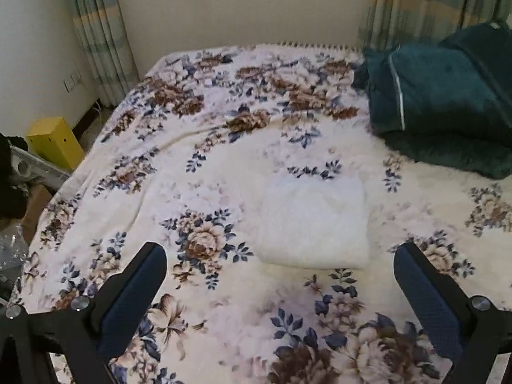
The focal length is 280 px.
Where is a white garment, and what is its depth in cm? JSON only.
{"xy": [315, 222], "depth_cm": 60.6}
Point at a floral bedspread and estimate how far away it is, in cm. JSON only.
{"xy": [231, 136], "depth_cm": 87.9}
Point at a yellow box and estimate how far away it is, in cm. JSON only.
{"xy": [50, 140], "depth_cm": 118.3}
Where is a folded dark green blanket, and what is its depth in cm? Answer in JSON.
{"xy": [476, 100], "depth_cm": 65.4}
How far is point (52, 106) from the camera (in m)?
1.399
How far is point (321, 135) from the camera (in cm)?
87.2
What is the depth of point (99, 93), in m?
1.793
